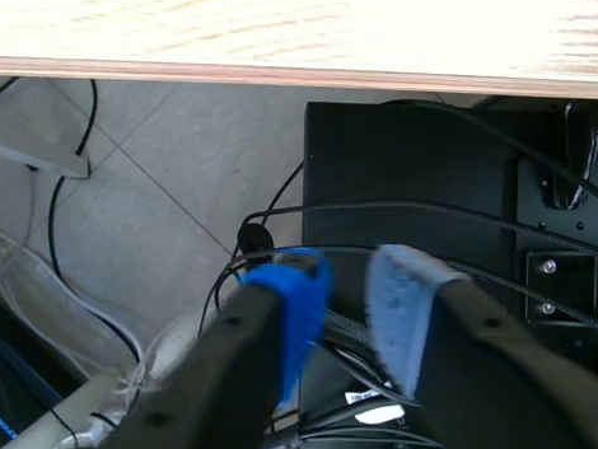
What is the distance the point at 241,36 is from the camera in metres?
0.136

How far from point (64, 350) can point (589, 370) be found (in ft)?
2.288

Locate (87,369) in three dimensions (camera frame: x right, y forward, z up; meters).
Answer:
(-0.324, 0.757, -0.222)

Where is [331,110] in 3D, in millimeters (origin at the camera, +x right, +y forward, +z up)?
(23, 364, 82)

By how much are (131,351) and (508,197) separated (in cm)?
62.8

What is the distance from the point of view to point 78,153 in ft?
2.621

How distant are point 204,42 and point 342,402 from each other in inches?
11.47

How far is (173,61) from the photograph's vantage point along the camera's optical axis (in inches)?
5.30

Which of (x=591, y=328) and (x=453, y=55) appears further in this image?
(x=591, y=328)

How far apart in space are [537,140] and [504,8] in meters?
0.254

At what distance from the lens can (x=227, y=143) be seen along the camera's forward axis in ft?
2.648

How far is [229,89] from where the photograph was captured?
2.654 feet

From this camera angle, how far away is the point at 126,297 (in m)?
0.791

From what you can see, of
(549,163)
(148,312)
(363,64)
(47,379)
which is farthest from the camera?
(148,312)

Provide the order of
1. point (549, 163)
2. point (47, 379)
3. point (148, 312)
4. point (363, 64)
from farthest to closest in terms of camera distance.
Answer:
1. point (148, 312)
2. point (47, 379)
3. point (549, 163)
4. point (363, 64)

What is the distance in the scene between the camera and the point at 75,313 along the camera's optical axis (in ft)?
2.546

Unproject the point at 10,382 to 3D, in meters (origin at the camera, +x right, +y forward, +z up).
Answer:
(-0.384, 0.658, -0.211)

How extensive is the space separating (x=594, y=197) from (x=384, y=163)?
6.17 inches

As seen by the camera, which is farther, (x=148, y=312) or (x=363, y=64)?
(x=148, y=312)

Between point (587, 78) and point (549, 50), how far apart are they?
14 millimetres

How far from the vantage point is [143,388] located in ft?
2.538

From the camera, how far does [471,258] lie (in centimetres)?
36.4

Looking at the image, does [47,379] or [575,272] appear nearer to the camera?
[575,272]
